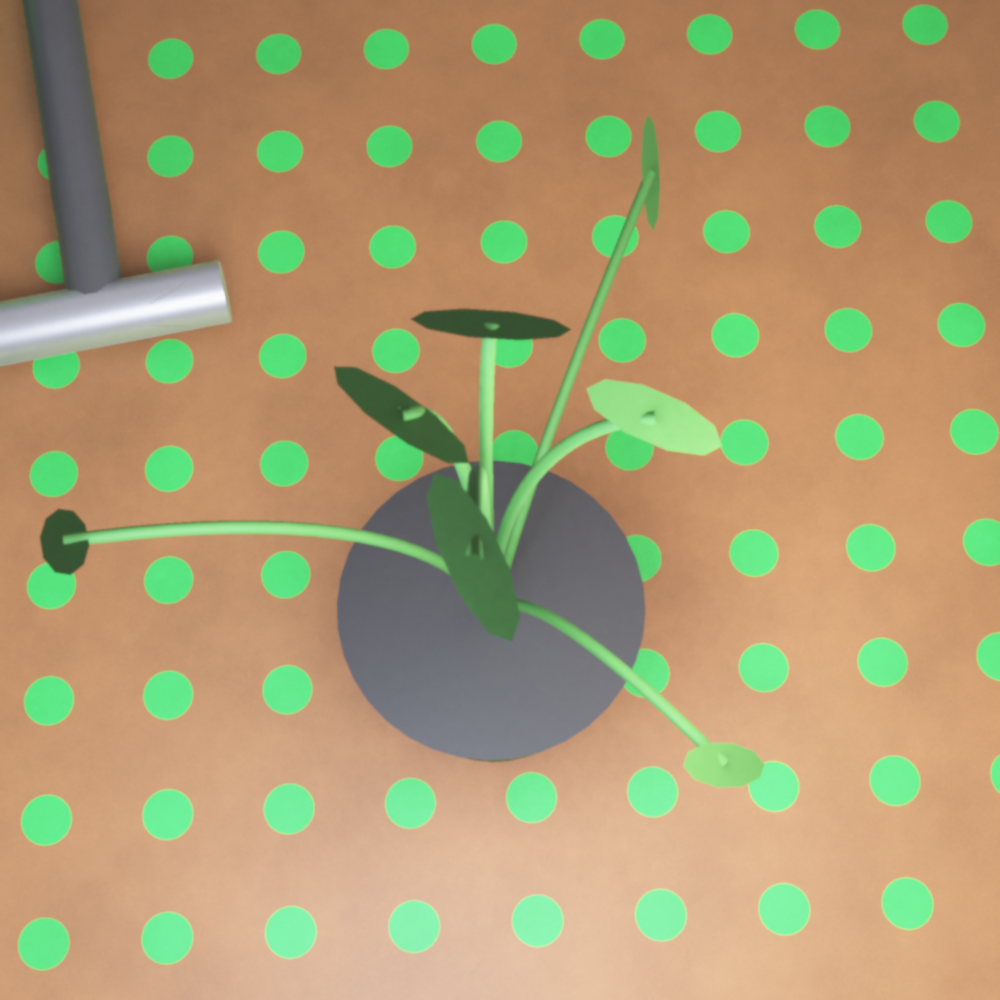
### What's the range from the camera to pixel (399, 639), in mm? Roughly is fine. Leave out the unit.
735

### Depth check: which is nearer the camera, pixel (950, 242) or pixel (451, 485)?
pixel (451, 485)

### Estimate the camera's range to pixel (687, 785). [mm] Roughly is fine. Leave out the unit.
820

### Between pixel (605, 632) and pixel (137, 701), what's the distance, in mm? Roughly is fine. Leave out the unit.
214

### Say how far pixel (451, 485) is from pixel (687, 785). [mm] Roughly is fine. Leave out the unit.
388

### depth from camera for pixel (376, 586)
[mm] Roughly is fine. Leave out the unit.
741

